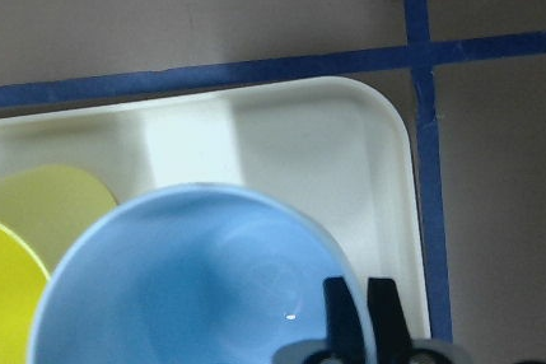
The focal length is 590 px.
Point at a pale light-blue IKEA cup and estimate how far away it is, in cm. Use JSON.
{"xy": [199, 278], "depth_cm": 20.5}
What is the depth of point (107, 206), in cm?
26.5
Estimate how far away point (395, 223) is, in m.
0.274
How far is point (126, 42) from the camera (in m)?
0.268
